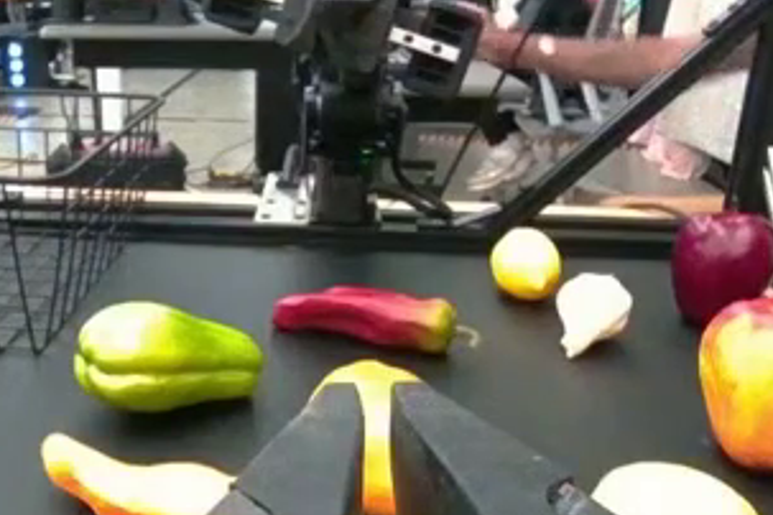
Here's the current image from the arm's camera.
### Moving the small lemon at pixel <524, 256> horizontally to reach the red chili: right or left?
left

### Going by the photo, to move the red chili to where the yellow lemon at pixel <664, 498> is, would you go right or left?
right

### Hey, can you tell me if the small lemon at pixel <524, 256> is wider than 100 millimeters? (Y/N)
N

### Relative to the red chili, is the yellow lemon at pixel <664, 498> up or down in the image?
down

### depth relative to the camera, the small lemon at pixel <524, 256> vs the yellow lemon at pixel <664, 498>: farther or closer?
farther

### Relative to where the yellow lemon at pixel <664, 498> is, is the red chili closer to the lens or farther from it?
farther

